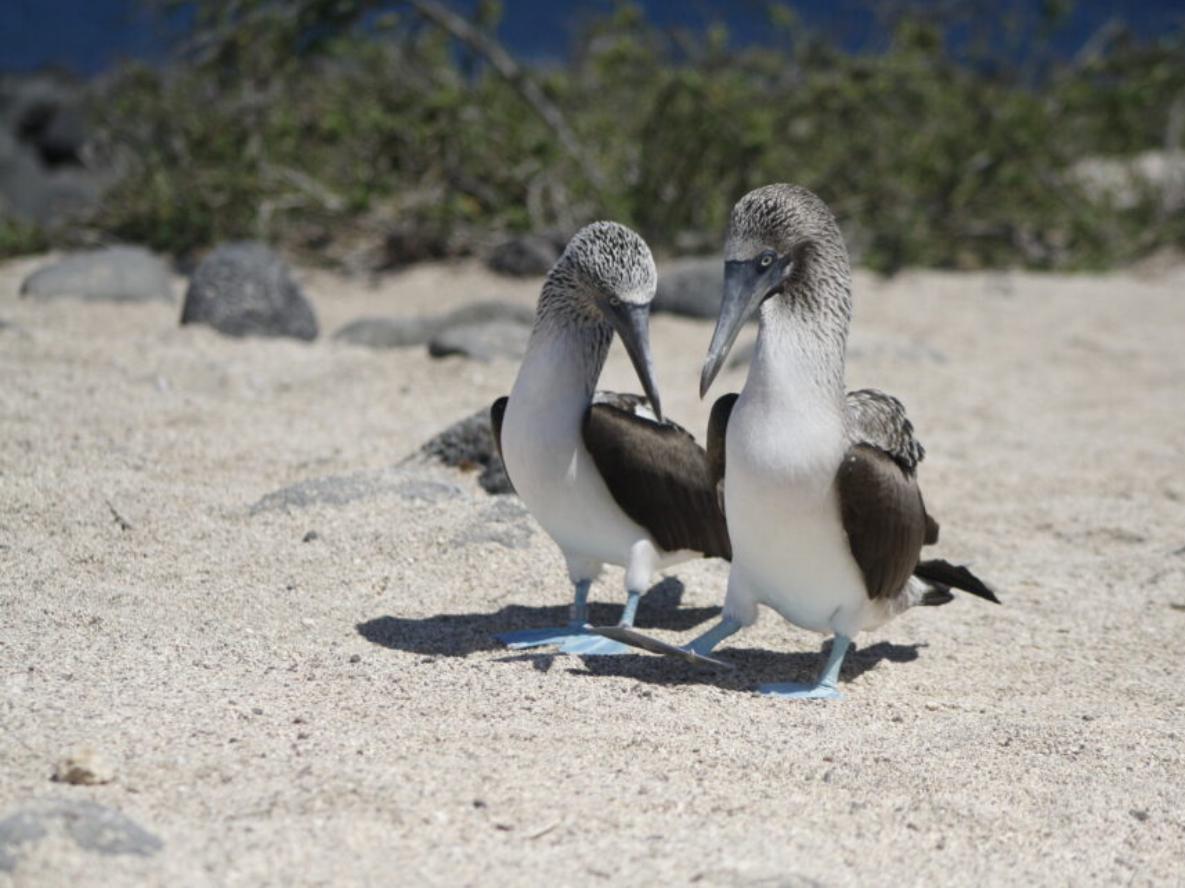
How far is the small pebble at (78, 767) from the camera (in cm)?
286.9
